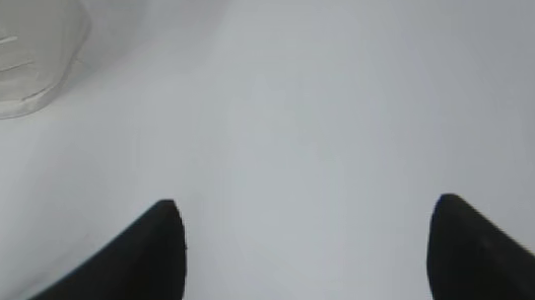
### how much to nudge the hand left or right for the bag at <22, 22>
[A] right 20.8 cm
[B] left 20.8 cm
[B] left 20.8 cm

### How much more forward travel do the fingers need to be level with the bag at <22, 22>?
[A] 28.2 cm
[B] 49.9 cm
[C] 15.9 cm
[A] 28.2 cm

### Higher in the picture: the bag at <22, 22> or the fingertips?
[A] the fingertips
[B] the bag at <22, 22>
[B] the bag at <22, 22>

